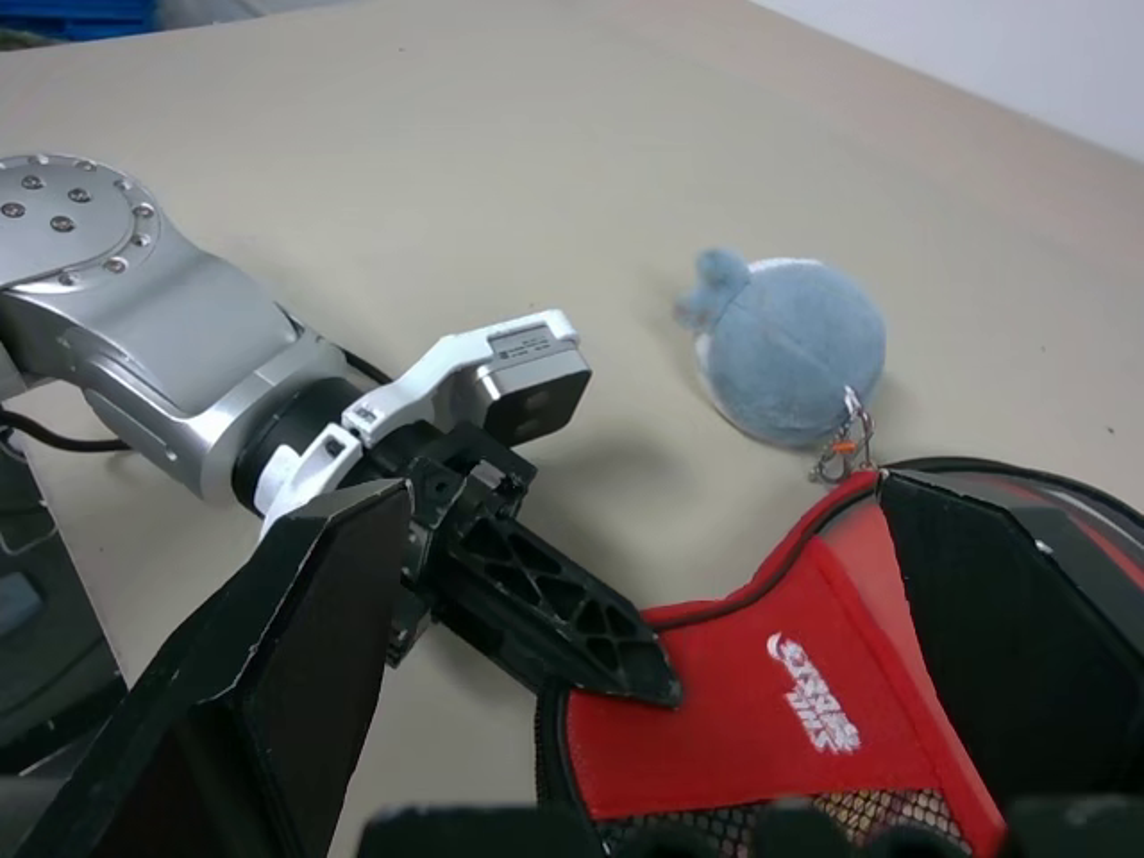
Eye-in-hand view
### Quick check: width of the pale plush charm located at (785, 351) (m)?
0.074 m

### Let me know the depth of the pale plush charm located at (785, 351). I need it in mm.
276 mm

